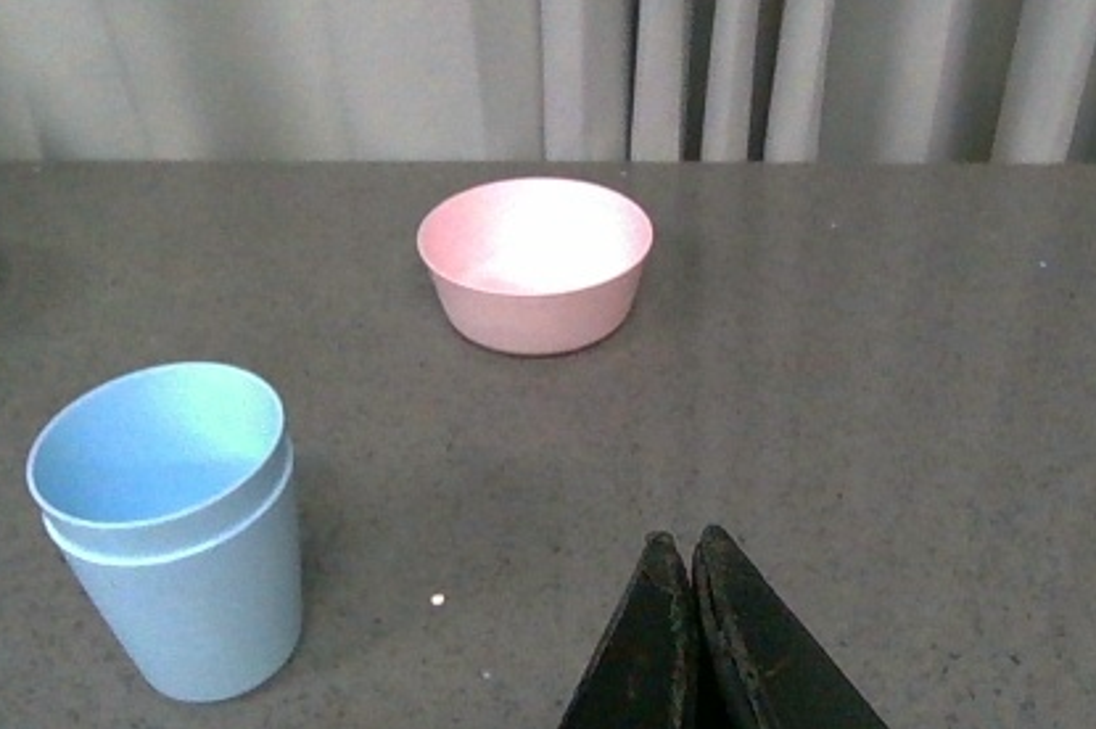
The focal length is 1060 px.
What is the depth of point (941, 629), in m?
0.38
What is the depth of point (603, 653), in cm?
8.0
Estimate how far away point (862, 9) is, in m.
0.67
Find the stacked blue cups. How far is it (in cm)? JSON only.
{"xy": [172, 529], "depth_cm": 29.8}
